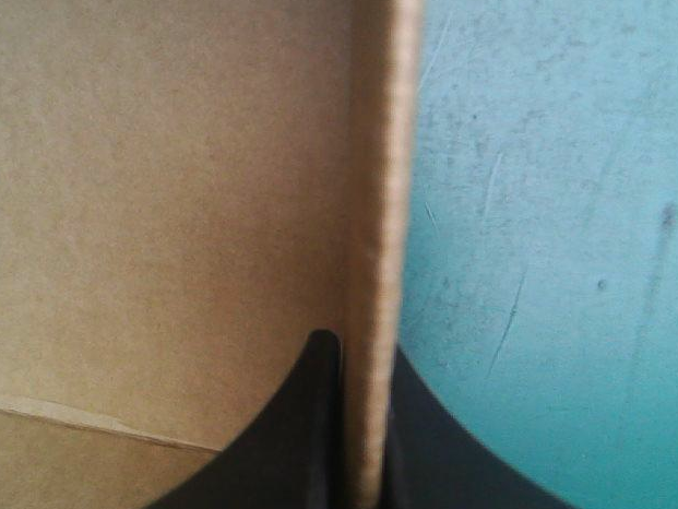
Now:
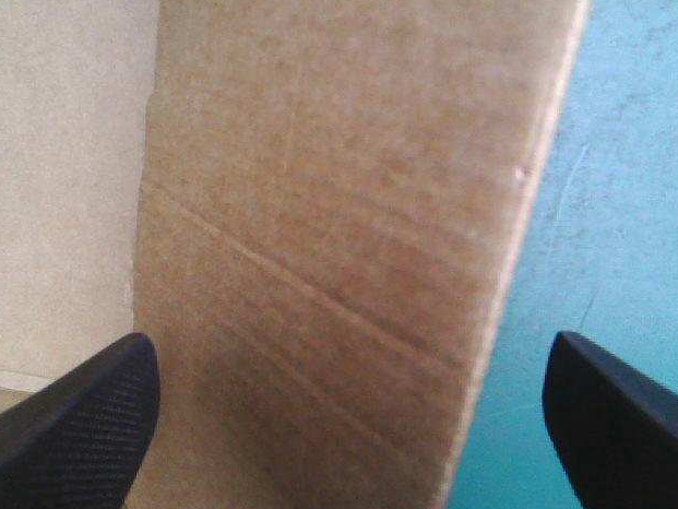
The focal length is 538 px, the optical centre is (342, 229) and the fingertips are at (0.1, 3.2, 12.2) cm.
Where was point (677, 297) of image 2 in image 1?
[592, 269]
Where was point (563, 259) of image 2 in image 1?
[495, 244]
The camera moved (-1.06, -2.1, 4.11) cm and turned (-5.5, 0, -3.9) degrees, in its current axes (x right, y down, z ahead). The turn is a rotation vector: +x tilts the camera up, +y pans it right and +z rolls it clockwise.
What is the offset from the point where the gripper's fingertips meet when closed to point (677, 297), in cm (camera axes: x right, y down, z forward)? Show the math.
Same point in image 1: (592, 269)
Lens distortion: small
Corrected for the turn = (592, 269) rotated by (5.5, 0, 3.9) degrees = (589, 234)
Shift in x = 589 - 677 = -88 px
Pixels from centre = 589 - 342 = 247 px
Depth = (focal length * move right - pixels from centre * move ahead) / shift = (538 * (-1.06) - 247 * 4.11) / (-88) = (-570.28 - 1015.17) / (-88) = -1585.45 / (-88) = 18.0 cm
Right of the camera ~ 11.0 cm
Down from the camera ~ 2.3 cm
From the fingertips = (right, down, depth) - fingertips = (11.0, 2.3, 18.0) - (0.1, 3.2, 12.2) = (10.9, -0.9, 5.8) cm
Between the fingers? no
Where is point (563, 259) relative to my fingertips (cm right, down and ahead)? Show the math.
Same point in image 1: (495, 244)
Lens distortion: small
Corrected for the turn = (495, 244) rotated by (5.5, 0, 3.9) degrees = (496, 203)
Shift in x = 496 - 563 = -67 px
Pixels from centre = 496 - 342 = 154 px
Depth = (focal length * move right - pixels from centre * move ahead) / shift = (538 * (-1.06) - 154 * 4.11) / (-67) = (-570.28 - 632.94) / (-67) = -1203.22 / (-67) = 18.0 cm
Right of the camera = (x - centre x) * depth / focal length = (563 - 342) * 18.0 / 538 = 7.4 cm
Down from the camera = (y - centre y) * depth / focal length = (259 - 229) * 18.0 / 538 = 1.0 cm
From the fingertips = (right, down, depth) - fingertips = (7.4, 1.0, 18.0) - (0.1, 3.2, 12.2) = (7.3, -2.2, 5.8) cm
Between the fingers? no
